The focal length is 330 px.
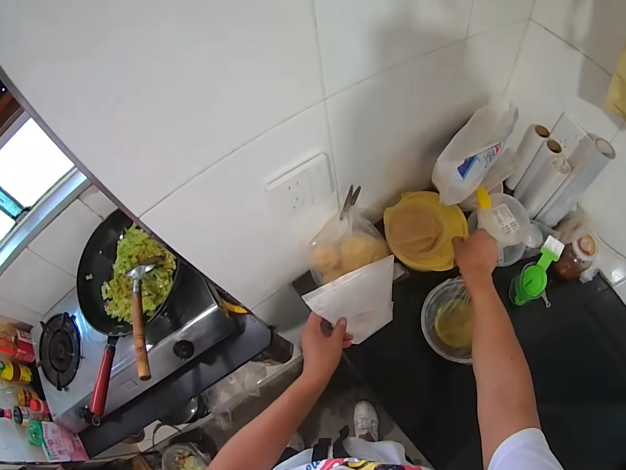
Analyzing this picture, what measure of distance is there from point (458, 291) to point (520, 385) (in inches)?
11.06

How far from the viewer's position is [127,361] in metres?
0.728

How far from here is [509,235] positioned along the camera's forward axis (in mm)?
569

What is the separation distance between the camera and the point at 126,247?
31.41 inches

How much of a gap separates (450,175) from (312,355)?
0.357 m

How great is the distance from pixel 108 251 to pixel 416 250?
2.414 ft

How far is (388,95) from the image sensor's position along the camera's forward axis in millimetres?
419

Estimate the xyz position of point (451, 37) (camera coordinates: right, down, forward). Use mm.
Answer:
(184, -274, 369)

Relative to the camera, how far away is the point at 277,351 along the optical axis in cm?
115.8

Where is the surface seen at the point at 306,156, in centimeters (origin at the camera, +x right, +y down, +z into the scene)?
(-0.9, -9.8, 41.1)

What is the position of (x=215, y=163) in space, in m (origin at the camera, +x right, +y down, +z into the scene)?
(-0.102, -0.074, 0.332)

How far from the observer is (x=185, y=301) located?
0.753m

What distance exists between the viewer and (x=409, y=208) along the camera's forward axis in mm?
599

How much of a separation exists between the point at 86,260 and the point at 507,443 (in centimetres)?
95.3

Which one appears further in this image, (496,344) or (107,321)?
(107,321)

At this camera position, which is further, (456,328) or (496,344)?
(456,328)

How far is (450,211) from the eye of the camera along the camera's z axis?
593mm

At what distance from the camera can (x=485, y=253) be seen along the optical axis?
484 mm

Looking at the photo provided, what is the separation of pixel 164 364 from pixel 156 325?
0.338ft

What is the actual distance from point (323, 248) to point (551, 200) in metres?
0.493
